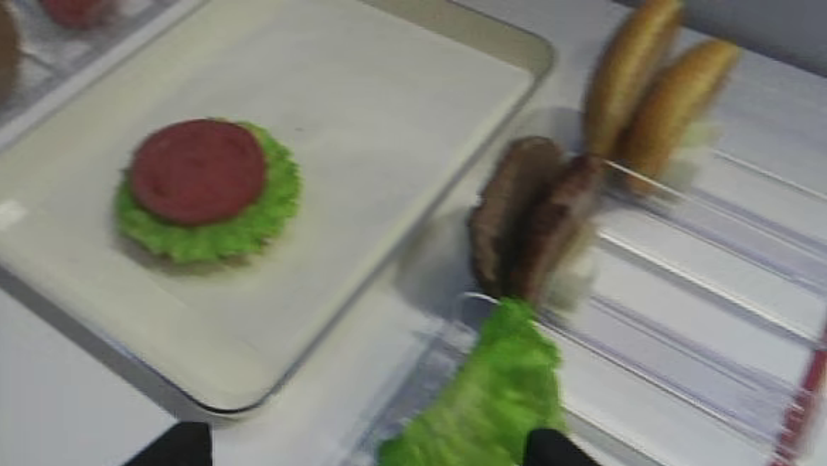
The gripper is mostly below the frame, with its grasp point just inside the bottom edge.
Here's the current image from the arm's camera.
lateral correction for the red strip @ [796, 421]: Right.
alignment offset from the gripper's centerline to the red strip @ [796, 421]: Right 220 mm, down 115 mm.
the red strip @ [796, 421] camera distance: 363 mm.
